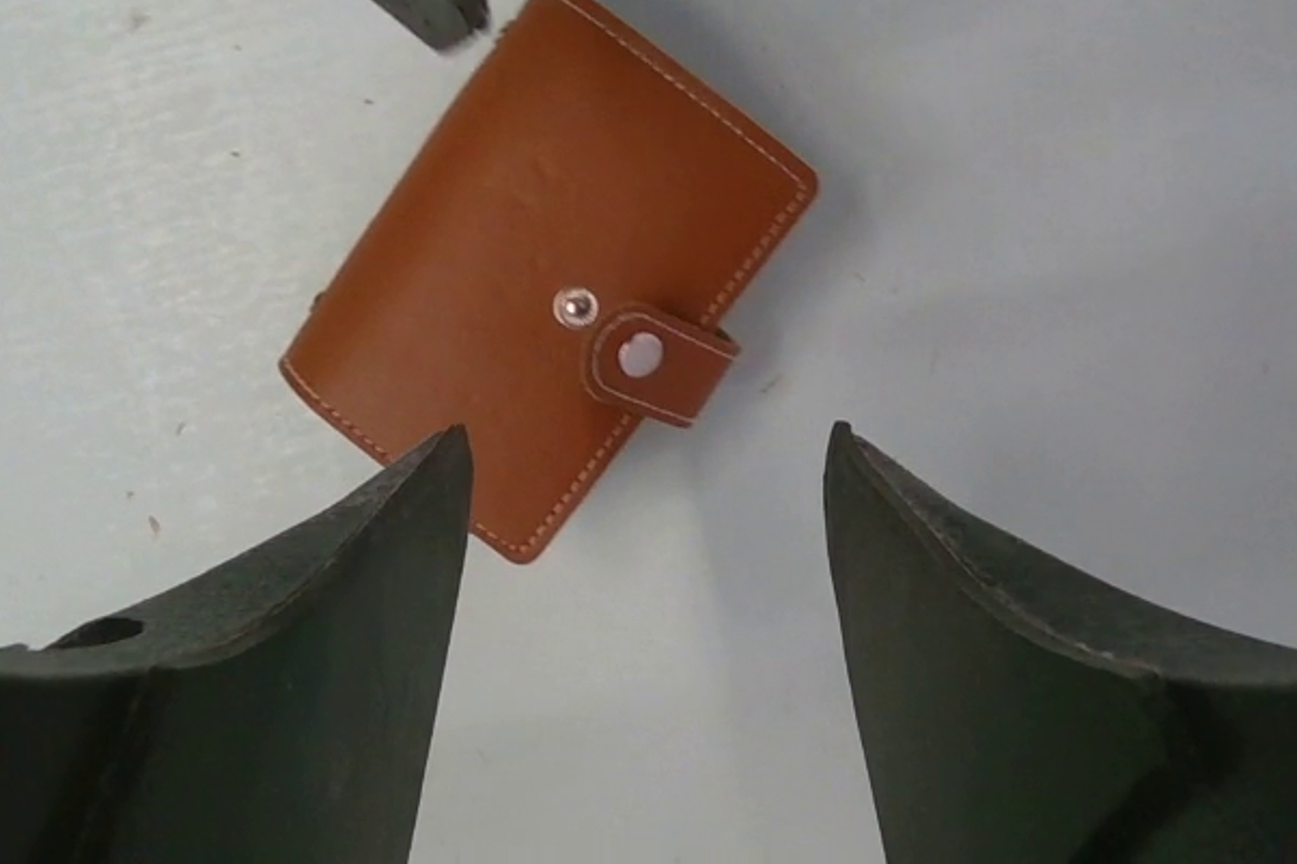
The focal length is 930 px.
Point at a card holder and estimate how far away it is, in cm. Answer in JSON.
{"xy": [597, 201], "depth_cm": 19.2}
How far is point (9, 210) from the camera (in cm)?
21.4
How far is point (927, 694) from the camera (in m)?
0.095
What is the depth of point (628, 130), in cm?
19.0
